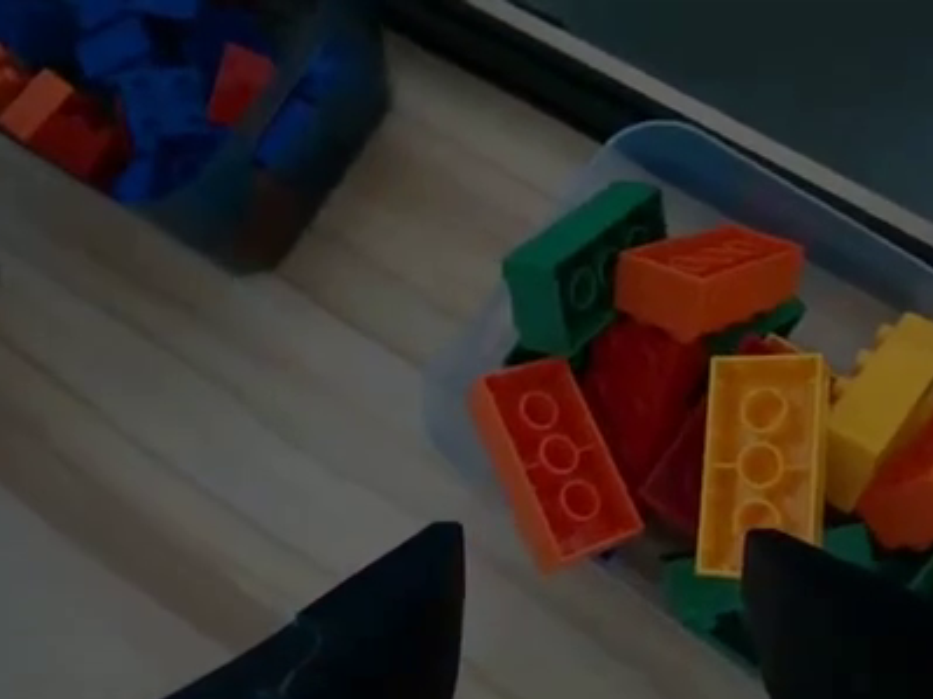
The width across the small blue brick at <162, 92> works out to 1.5 inches.
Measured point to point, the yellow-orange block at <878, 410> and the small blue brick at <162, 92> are 12.2 inches apart.
